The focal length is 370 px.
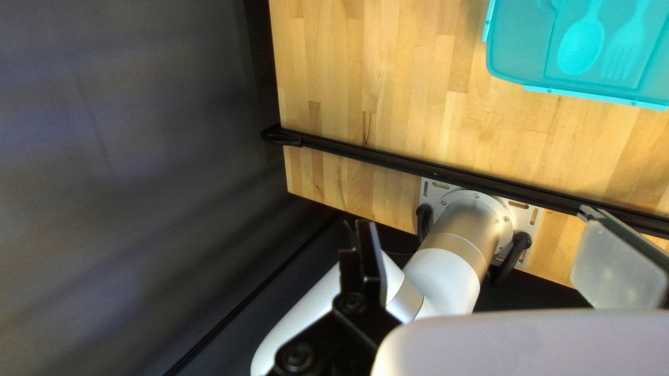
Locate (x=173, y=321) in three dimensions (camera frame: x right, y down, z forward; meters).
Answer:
(-0.354, 0.278, 0.807)

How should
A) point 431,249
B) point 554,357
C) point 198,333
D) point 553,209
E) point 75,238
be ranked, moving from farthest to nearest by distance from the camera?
1. point 198,333
2. point 75,238
3. point 553,209
4. point 431,249
5. point 554,357

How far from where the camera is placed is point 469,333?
0.071 m

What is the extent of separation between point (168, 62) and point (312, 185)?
363 mm

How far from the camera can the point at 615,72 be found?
0.362 m

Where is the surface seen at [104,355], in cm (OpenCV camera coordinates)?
(-43.5, 30.4, 69.1)

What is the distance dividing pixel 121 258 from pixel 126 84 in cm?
31.4

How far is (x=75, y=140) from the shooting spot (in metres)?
0.566

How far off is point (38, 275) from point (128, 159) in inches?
8.89

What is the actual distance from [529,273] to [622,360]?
0.665 meters

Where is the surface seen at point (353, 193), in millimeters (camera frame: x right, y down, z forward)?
(43, -6, 738)

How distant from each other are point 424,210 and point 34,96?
0.621 metres

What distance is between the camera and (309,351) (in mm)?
90

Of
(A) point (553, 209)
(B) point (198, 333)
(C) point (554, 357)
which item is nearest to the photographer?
(C) point (554, 357)

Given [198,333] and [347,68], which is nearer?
[347,68]

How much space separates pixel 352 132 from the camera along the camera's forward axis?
669 millimetres

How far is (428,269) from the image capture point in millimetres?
442

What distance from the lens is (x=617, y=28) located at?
1.132ft

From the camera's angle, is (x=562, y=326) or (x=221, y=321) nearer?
(x=562, y=326)

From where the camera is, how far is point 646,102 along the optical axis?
1.184 ft

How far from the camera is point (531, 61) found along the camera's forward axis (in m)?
0.393

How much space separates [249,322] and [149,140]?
1.746 feet

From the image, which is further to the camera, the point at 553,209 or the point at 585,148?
the point at 553,209
